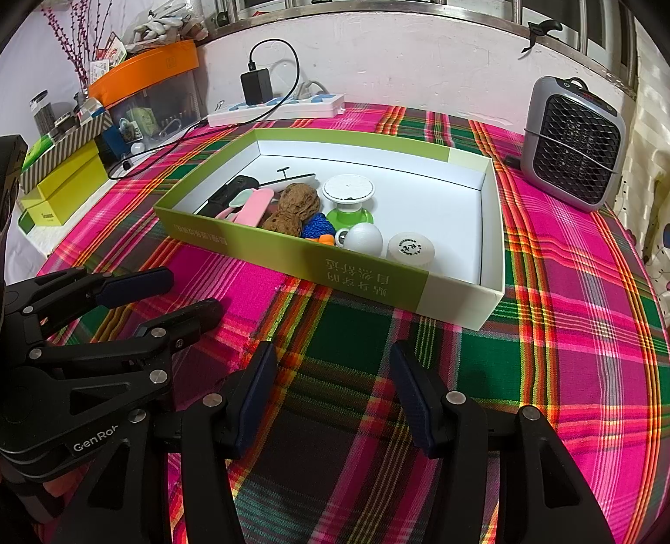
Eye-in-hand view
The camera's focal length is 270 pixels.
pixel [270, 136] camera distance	25 centimeters
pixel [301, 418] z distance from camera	11 centimeters
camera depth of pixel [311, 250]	13 centimeters
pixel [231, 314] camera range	15 centimeters
